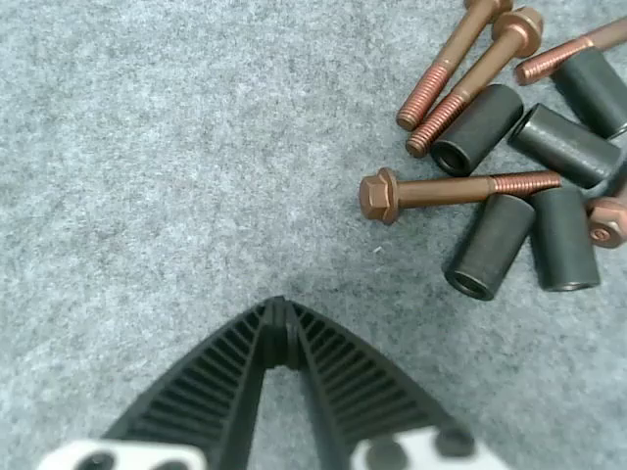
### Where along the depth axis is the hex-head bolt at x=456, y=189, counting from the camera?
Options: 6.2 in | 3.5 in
6.2 in

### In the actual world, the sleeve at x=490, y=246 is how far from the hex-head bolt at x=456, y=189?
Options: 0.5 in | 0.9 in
0.9 in

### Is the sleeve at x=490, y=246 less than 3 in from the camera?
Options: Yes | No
No

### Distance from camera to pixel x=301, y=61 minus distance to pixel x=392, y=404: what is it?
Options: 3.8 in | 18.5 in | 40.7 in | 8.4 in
3.8 in

